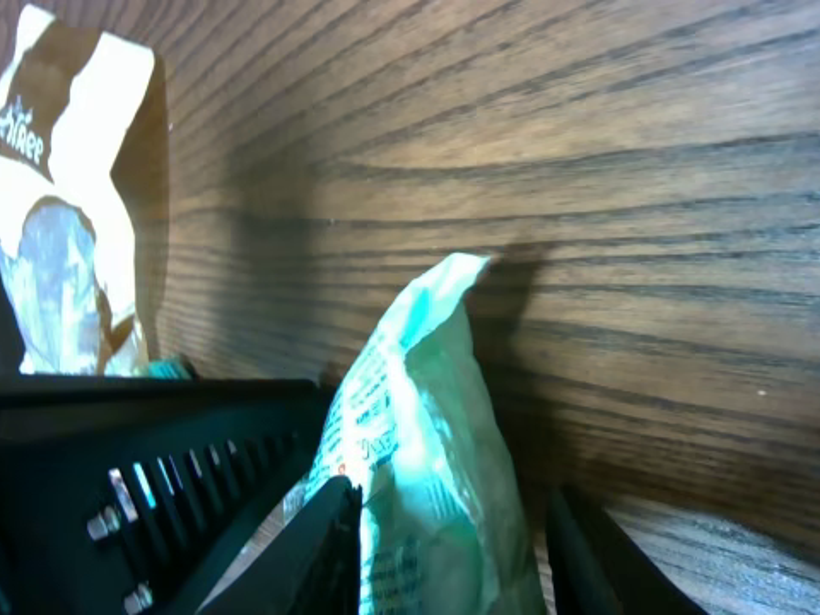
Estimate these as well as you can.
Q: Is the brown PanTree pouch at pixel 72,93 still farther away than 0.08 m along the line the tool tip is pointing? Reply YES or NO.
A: YES.
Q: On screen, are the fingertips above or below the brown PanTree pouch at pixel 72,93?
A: Below.
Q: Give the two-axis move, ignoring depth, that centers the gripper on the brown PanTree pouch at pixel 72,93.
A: Left by 0.154 m / up by 0.058 m.
